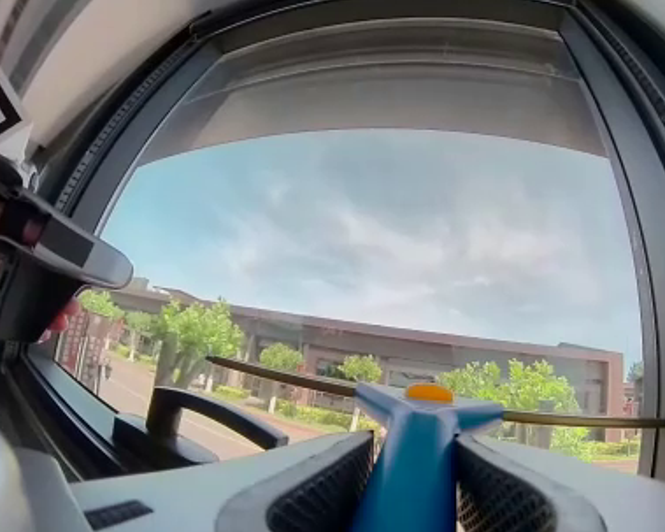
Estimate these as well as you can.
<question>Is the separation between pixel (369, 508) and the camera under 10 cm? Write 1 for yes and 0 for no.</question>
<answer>1</answer>
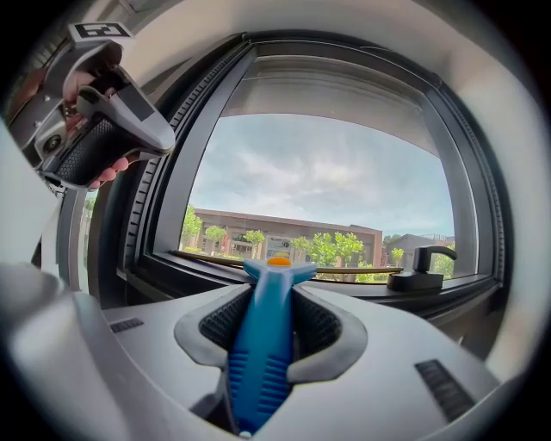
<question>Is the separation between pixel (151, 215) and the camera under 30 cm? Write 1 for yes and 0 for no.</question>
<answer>1</answer>
